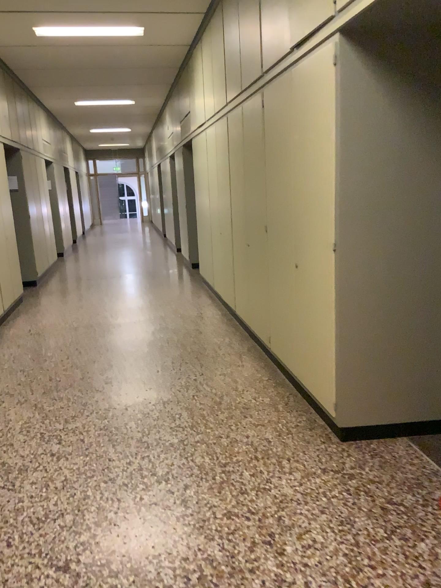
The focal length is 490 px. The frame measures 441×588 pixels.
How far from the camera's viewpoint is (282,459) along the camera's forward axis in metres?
2.73

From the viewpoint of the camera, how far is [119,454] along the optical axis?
113 inches

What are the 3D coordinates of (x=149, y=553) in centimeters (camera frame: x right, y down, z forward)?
(-30, 113, 208)

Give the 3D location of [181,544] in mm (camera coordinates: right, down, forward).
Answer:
(-165, 1112, 2125)

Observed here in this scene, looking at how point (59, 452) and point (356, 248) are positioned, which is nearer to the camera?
point (356, 248)

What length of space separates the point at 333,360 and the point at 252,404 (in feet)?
2.94

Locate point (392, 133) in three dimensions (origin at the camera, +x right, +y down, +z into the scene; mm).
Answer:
(884, -788, 2506)

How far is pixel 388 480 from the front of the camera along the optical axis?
8.15 ft

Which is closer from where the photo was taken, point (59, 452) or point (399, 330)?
point (399, 330)

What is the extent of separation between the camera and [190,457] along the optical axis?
9.20ft

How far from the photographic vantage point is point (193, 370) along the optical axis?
4.09 metres

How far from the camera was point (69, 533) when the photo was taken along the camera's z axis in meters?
2.23

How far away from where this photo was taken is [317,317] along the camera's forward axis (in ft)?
9.59

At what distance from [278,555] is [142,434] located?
1.30 meters

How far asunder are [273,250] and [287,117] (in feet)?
3.26

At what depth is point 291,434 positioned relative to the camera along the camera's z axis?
2.99m

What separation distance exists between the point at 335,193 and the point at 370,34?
76 centimetres

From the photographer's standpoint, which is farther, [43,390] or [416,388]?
[43,390]

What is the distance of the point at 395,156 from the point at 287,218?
941 mm

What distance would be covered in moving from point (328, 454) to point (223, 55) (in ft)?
12.3

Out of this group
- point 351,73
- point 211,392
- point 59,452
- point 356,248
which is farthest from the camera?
point 211,392

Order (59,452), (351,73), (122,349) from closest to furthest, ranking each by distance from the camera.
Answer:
(351,73) → (59,452) → (122,349)

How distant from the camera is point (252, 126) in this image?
3941 millimetres
